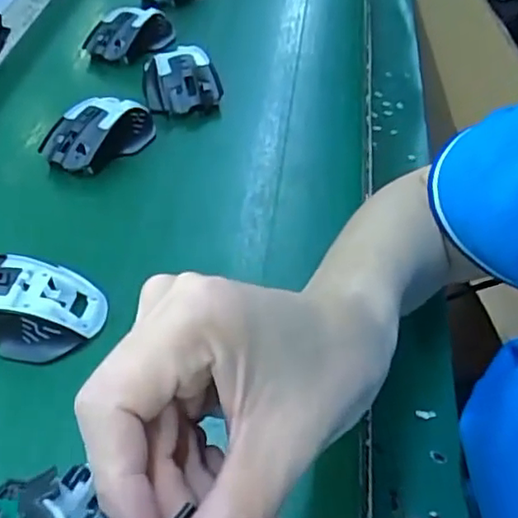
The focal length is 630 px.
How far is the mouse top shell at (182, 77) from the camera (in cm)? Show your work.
Opposite edges: (142, 81), (220, 81)
Real size ≈ 7.8 cm
Size in the image = 220 - 142 = 78 px
Distance from the camera = focal length · real size / size in the image = 630 · 7.8 / 78 = 63.0 cm
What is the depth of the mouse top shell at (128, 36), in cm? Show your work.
Opposite edges: (85, 52), (167, 17)
Real size ≈ 10.0 cm
Size in the image = √((167 - 85)² + (52 - 17)²) = 89 px
Distance from the camera = focal length · real size / size in the image = 630 · 10.0 / 89 = 70.8 cm
